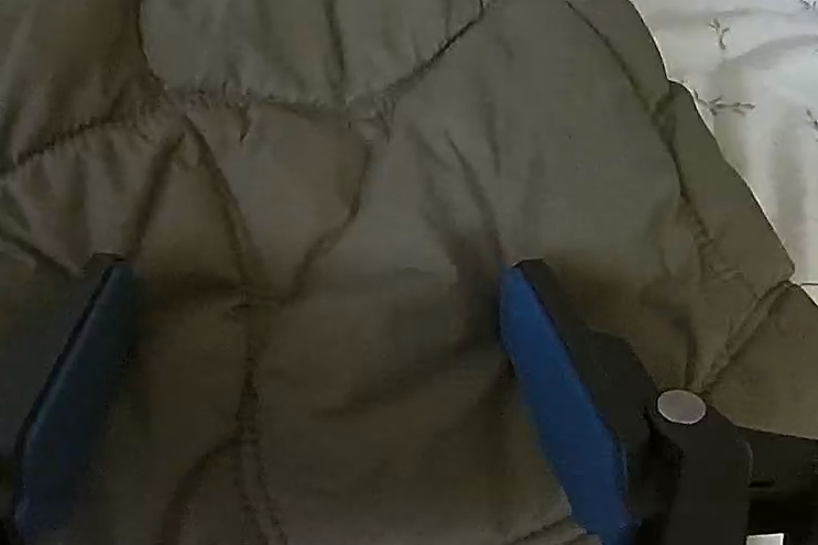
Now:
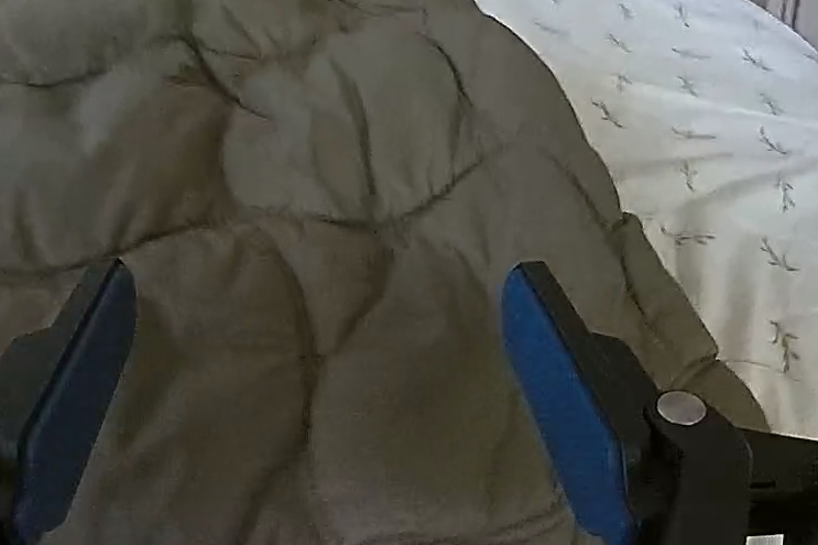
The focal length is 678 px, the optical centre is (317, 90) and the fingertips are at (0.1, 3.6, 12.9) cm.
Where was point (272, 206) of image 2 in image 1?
[206, 85]
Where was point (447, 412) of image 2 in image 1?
[448, 381]
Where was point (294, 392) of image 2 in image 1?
[234, 355]
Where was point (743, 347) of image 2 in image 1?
[799, 244]
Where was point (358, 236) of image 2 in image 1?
[322, 125]
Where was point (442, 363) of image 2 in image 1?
[440, 310]
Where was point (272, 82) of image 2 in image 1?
out of view
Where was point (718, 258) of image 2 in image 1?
[760, 131]
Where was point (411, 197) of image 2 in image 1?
[392, 67]
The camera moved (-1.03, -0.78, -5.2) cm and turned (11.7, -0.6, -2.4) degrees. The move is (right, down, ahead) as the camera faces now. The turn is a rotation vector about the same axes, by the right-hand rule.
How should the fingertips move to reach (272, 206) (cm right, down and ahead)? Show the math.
In image 1: (206, 85)
Lens distortion: small
With the camera's turn undone = (206, 85) rotated by (-11.7, 0.6, 2.4) degrees = (209, 220)
Disparity in x = 209 - 272 = -63 px
Pixels from centre = 209 - 317 = -108 px
Depth = (focal length * move right - pixels from centre * move ahead) / disparity = (678 * (-1.03) - (-108) * (-5.2)) / (-63) = (-698.34 - 561.6) / (-63) = -1259.94 / (-63) = 20.0 cm
Right of the camera = (x - centre x) * depth / focal length = (272 - 317) * 20.0 / 678 = -1.3 cm
Down from the camera = (y - centre y) * depth / focal length = (206 - 90) * 20.0 / 678 = 3.4 cm
From the fingertips = (right, down, depth) - fingertips = (-1.3, 3.4, 20.0) - (0.1, 3.6, 12.9) = (-1.4, -0.2, 7.1) cm
Between the fingers? no
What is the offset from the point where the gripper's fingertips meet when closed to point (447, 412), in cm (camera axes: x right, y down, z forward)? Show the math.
In image 1: (448, 381)
Lens distortion: too large to triangulate
Depth by eye ~ 13.9 cm
Right of the camera ~ 2.9 cm
Down from the camera ~ 7.3 cm
From the fingertips = (right, down, depth) - fingertips = (2.9, 7.3, 13.9) - (0.1, 3.6, 12.9) = (2.8, 3.7, 1.0) cm
Between the fingers? no
